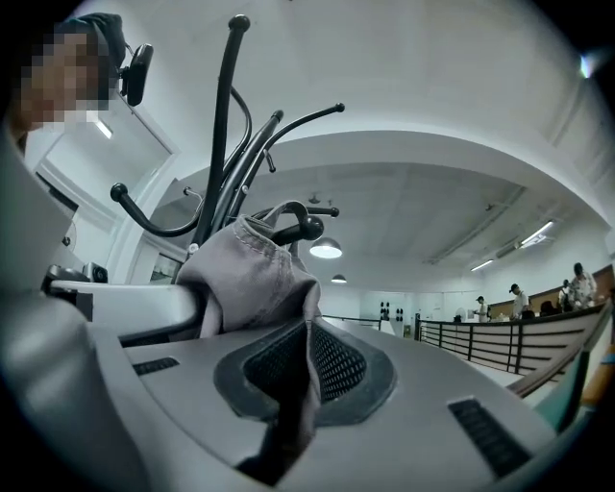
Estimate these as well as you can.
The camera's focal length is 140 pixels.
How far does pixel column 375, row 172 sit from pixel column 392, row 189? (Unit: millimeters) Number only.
527

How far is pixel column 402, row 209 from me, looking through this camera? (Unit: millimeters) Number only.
2685

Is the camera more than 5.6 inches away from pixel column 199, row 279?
no

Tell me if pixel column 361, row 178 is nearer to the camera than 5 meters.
yes

